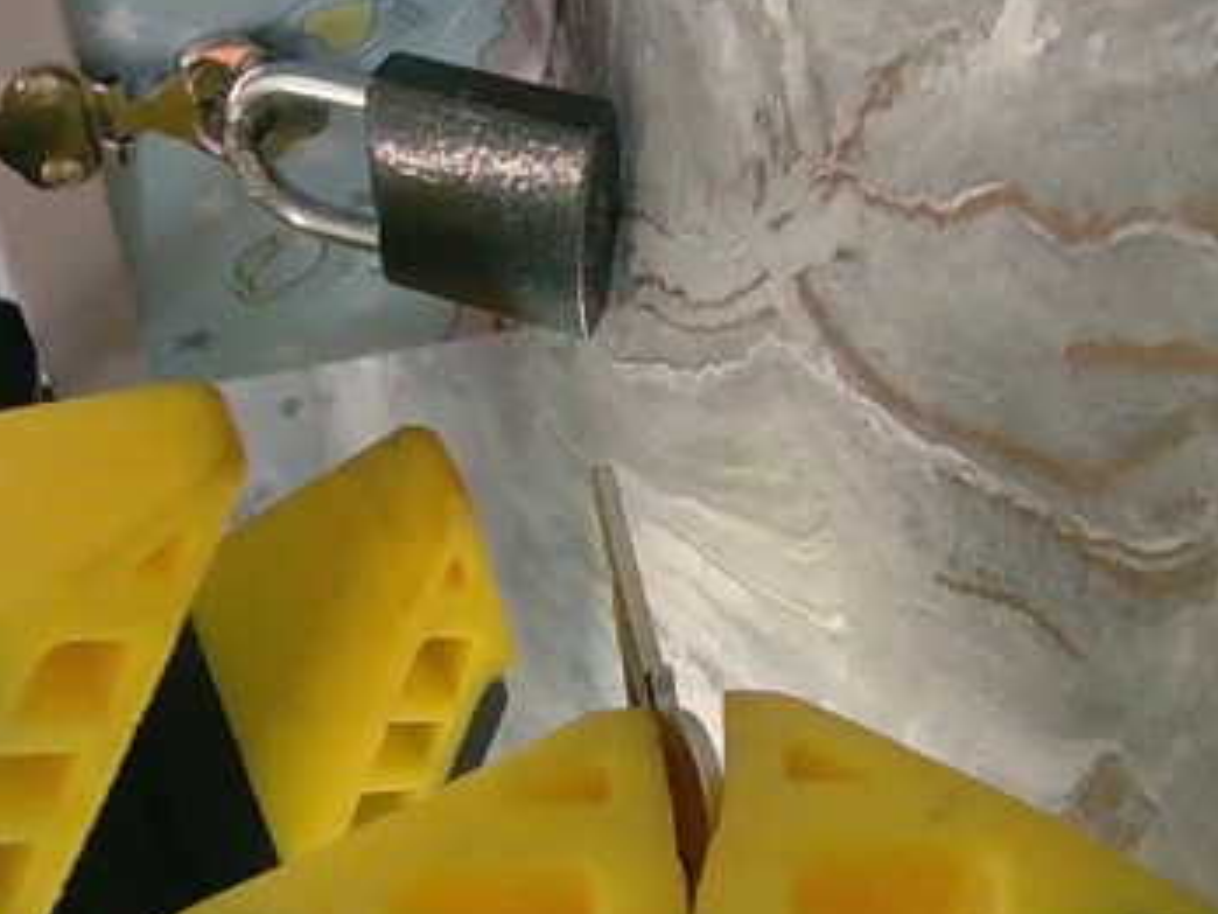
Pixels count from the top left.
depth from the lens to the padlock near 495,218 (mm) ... 160
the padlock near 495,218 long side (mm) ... 48
